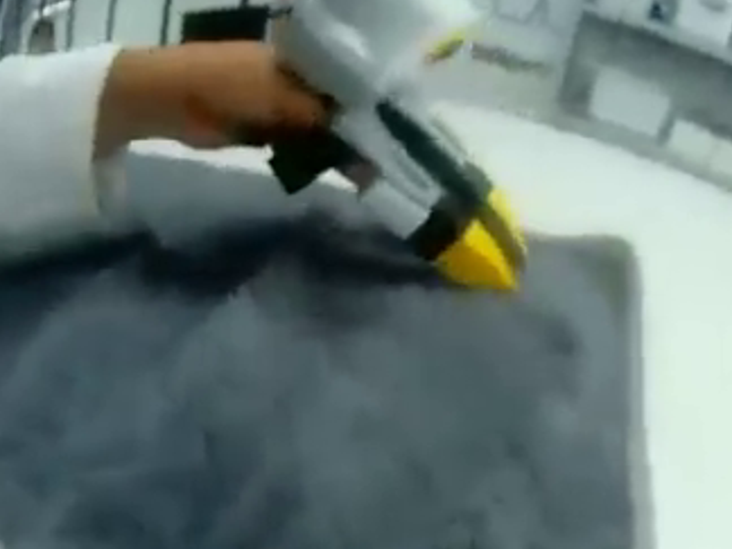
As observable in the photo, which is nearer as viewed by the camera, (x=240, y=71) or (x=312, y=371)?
(x=312, y=371)

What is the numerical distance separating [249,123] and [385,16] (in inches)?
3.32

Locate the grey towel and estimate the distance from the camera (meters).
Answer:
(285, 471), 0.136 meters

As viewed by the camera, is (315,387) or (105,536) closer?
(105,536)

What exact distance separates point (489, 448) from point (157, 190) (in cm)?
33.3

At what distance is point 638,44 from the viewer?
6.877 feet

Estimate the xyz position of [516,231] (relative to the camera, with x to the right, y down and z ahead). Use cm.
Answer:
(8.7, -2.7, 27.2)

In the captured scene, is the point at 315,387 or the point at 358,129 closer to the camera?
the point at 315,387

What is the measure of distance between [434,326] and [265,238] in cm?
13.0

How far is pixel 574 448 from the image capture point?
0.140m

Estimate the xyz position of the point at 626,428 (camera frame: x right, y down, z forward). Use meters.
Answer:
(0.097, 0.056, 0.153)

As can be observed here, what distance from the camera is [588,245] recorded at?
29.8cm

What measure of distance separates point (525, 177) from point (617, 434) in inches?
16.27

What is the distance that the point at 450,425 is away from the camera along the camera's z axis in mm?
153

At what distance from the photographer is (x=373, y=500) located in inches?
5.00

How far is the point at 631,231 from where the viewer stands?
1.327ft

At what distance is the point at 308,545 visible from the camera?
4.50 inches

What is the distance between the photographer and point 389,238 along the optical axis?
0.971 ft
